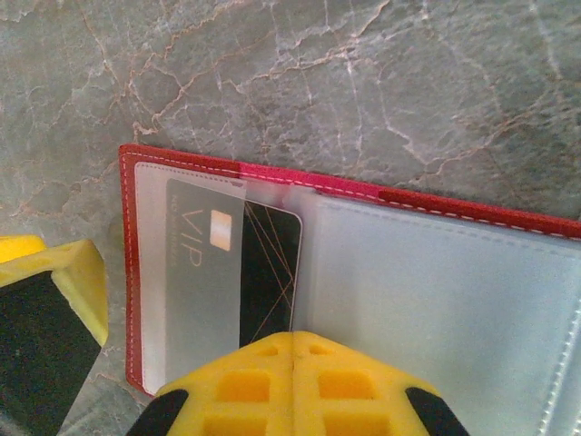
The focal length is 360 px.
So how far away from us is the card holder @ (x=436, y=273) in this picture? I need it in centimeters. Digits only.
7.5
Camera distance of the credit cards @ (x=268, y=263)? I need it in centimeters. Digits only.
9.9
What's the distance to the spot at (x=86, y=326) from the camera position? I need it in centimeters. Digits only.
12.1
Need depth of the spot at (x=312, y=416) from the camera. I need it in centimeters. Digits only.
5.6
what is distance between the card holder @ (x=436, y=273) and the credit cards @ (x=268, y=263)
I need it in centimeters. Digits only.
4.4
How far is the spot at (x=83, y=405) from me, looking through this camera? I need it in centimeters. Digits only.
21.6
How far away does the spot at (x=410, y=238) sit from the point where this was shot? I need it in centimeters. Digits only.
7.7
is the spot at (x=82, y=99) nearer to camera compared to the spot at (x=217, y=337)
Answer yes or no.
No
